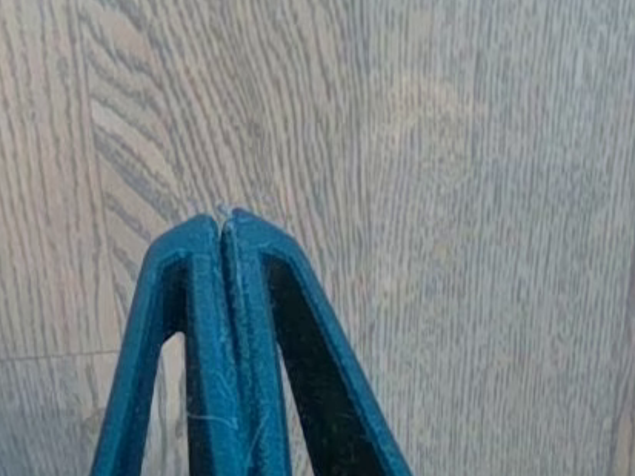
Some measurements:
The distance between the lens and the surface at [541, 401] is 52.3 cm.
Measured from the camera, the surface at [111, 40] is 43.4 cm away.
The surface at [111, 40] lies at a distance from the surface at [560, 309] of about 25.0 cm.
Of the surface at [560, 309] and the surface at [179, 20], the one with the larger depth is the surface at [560, 309].
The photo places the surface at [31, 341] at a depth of 48.3 cm.
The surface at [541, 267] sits 49.6 cm from the camera.
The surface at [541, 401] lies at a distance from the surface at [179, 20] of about 26.3 cm.
